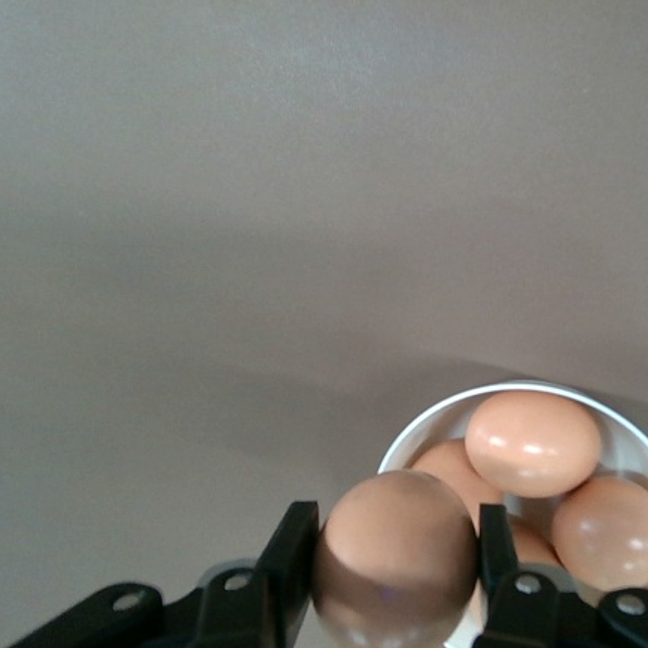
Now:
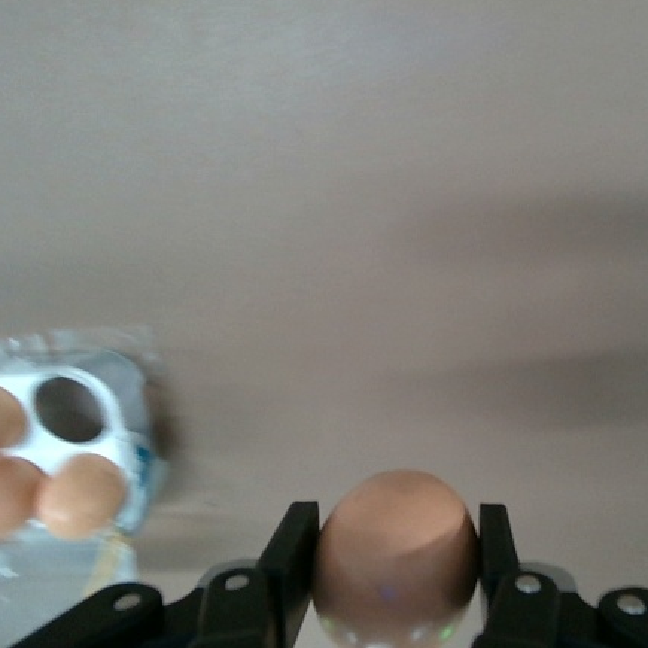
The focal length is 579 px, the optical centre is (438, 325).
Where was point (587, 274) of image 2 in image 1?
[77, 252]
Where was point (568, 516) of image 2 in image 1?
[43, 504]
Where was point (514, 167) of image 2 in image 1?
[24, 121]
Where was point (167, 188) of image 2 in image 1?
out of view
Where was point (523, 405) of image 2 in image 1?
[12, 368]
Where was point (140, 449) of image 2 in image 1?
out of view
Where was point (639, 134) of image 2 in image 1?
[133, 124]
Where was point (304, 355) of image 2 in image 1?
out of view
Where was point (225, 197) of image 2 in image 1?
out of view
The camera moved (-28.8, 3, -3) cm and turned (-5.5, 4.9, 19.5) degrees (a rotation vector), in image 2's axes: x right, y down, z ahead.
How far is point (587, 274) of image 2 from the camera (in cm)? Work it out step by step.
Same point in image 1: (77, 252)
Lens distortion: small
Without the rotation = (77, 252) rotated by (5.5, -4.9, -19.5) degrees = (-12, 333)
Shift in x = -12 - 587 = -599 px
Pixels from centre = -12 - 438 = -450 px
Depth = (focal length · move right - pixels from centre · move ahead) / shift = (579 · (-28.8) - (-450) · (-3)) / (-599) = (-16675.2 - 1350) / (-599) = -18025.2 / (-599) = 30.1 cm
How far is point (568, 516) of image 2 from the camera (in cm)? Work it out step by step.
Same point in image 1: (43, 504)
Lens distortion: small
Without the rotation = (43, 504) rotated by (5.5, -4.9, -19.5) degrees = (60, 585)
Shift in x = 60 - 568 = -508 px
Pixels from centre = 60 - 438 = -378 px
Depth = (focal length · move right - pixels from centre · move ahead) / shift = (579 · (-28.8) - (-378) · (-3)) / (-508) = (-16675.2 - 1134) / (-508) = -17809.2 / (-508) = 35.1 cm
